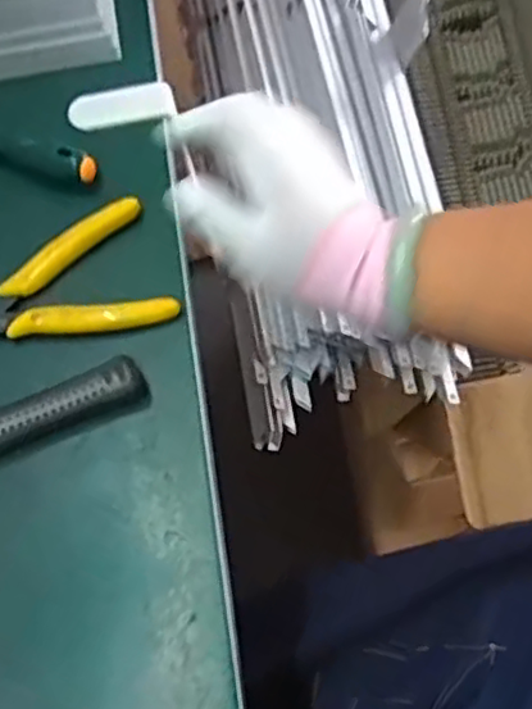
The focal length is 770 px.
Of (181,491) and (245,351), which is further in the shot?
(245,351)

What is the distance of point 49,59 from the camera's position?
0.533m

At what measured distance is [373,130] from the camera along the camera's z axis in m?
0.655

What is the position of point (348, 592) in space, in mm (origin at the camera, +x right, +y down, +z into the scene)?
(55, 162, 505)

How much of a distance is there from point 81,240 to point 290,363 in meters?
0.196

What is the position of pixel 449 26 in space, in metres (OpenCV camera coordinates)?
(0.203, -0.349, 0.911)

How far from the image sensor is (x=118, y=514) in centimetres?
39.1

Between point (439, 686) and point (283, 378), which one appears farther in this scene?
point (283, 378)

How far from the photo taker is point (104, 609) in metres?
0.368

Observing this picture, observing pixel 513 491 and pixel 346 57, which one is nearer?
pixel 513 491

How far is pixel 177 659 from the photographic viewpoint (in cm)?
35.2

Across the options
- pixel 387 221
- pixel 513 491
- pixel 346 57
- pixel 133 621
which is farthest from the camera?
pixel 346 57

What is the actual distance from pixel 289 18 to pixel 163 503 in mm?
498

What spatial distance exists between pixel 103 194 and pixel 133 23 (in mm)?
129

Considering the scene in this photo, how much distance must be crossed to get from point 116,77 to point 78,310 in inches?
6.80

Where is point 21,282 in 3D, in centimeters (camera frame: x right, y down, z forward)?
(-13.6, -3.6, 46.0)

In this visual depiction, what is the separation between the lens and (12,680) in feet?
1.150

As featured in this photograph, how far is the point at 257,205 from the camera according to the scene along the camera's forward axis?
1.389 feet

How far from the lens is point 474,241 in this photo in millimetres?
374

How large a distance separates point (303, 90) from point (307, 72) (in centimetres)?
1.7

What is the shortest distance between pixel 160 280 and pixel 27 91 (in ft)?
0.490

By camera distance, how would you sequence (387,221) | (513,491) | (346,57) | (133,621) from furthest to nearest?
(346,57) > (513,491) > (387,221) > (133,621)

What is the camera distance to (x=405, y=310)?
1.354ft
